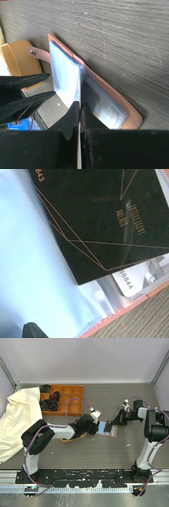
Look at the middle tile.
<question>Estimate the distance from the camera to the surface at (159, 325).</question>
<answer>7.6 inches</answer>
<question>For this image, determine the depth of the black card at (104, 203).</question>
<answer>6.6 inches</answer>
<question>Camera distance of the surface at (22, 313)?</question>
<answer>6.2 inches</answer>
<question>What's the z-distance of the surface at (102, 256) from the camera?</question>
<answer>6.7 inches</answer>
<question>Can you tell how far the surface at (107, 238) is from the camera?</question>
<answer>6.6 inches</answer>
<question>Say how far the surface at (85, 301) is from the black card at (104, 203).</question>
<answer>2.0 inches</answer>
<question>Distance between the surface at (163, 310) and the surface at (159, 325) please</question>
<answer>0.4 inches</answer>
